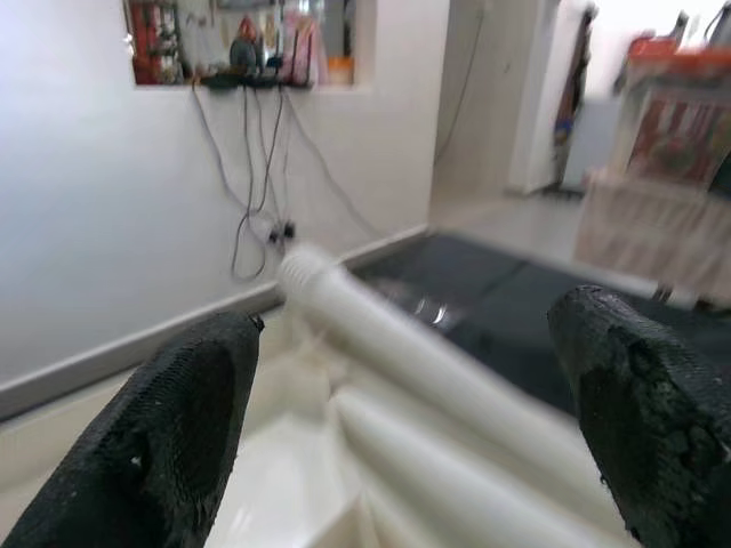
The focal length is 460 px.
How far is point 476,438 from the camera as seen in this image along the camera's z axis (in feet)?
0.843

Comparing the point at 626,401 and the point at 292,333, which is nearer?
the point at 626,401

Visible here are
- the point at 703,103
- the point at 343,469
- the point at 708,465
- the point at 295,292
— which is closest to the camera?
the point at 708,465

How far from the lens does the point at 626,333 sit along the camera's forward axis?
0.075 meters

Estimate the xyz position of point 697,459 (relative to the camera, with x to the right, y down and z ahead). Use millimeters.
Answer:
(44, 25, 61)

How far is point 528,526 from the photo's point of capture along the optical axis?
20.6cm

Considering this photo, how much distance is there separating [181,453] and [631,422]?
0.067 meters

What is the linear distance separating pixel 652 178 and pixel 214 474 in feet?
4.095

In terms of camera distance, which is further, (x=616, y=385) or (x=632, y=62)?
(x=632, y=62)

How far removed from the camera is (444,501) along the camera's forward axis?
0.716 ft

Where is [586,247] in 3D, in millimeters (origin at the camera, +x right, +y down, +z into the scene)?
(565, -56, 1175)

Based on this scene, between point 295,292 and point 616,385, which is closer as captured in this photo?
point 616,385

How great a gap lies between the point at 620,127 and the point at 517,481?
1125 millimetres

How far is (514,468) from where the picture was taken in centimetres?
23.9

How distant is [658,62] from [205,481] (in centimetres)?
125.4

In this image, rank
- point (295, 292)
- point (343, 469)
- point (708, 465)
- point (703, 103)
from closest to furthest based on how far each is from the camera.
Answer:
point (708, 465) < point (343, 469) < point (295, 292) < point (703, 103)

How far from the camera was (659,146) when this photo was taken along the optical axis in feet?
3.449

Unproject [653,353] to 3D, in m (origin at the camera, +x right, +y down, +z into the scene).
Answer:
(0.044, 0.013, 0.070)

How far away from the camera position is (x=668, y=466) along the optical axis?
2.54 inches

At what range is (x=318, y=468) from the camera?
10.73 inches

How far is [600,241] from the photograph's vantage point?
1.151m

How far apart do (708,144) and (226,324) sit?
1.210 metres

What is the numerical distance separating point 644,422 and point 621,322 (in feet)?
0.058
